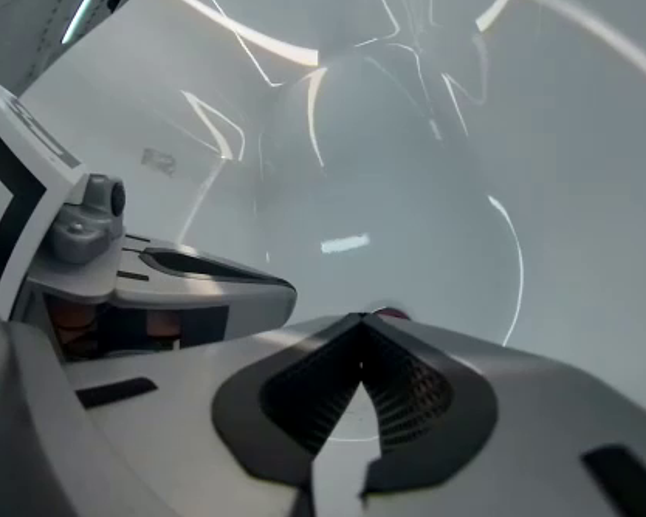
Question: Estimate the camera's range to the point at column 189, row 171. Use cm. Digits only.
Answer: 36.7

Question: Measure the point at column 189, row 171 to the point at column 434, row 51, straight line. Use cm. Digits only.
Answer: 49.0

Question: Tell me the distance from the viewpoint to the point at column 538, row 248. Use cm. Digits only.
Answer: 17.7

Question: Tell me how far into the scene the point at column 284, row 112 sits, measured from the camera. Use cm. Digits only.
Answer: 49.6

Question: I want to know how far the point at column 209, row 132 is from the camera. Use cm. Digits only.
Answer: 41.9

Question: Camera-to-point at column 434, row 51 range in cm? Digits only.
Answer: 28.2

